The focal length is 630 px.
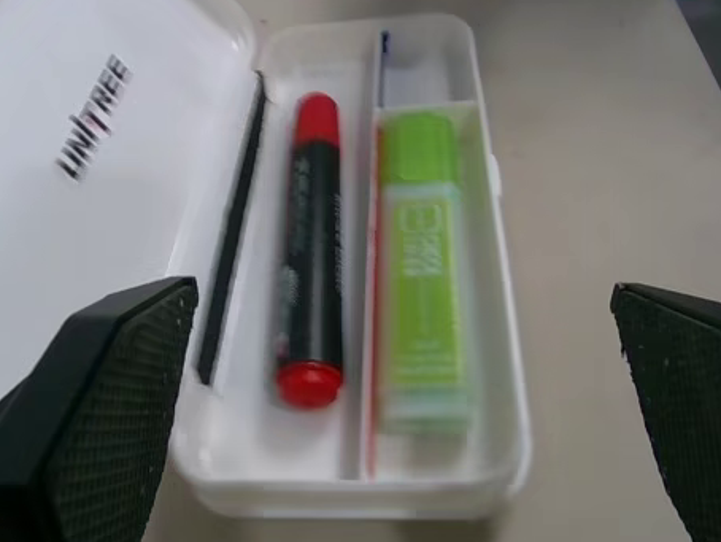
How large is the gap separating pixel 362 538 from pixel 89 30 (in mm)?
164

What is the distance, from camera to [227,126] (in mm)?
227

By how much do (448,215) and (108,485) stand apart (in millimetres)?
140

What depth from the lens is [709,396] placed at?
0.247 feet

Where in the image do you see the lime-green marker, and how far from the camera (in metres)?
[423, 271], 0.177 metres

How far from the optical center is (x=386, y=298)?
176mm

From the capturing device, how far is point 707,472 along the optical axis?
2.98 inches

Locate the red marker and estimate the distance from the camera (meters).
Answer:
[307, 267], 0.182 meters

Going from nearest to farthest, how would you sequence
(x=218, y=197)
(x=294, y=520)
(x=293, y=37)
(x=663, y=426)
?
1. (x=663, y=426)
2. (x=294, y=520)
3. (x=218, y=197)
4. (x=293, y=37)

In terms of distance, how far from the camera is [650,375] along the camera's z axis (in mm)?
91

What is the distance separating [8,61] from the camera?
15.8cm

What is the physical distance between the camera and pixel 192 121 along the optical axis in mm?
215

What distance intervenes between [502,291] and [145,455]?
11.7 centimetres

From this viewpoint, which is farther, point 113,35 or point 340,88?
point 340,88

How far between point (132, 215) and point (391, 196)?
7.7cm

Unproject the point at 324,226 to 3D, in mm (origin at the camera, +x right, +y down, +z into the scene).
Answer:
(-11, -14, 192)

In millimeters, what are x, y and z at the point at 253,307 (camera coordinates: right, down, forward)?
(-32, 11, 189)

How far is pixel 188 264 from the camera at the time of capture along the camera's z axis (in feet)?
0.611

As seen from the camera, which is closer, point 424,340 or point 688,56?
point 424,340
